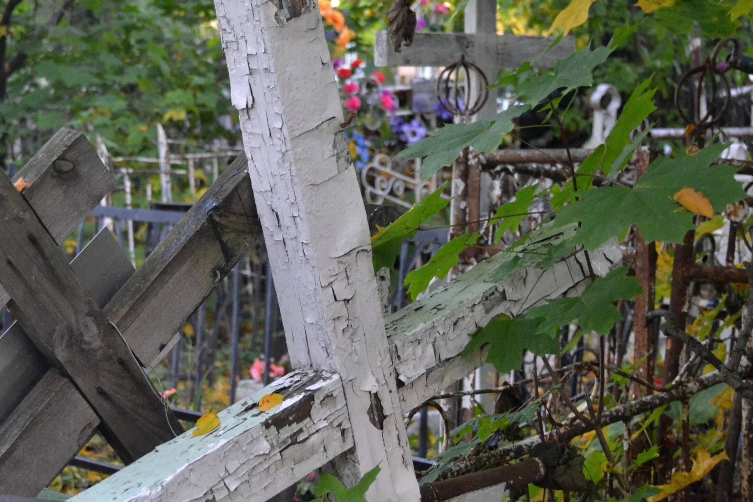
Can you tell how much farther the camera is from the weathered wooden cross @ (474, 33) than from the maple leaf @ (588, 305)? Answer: Approx. 208 centimeters.
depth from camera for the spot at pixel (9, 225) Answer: Approx. 142 centimeters.
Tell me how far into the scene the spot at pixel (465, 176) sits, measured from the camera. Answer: Approx. 273 centimeters.
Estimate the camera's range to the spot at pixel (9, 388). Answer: Approx. 145 centimeters.
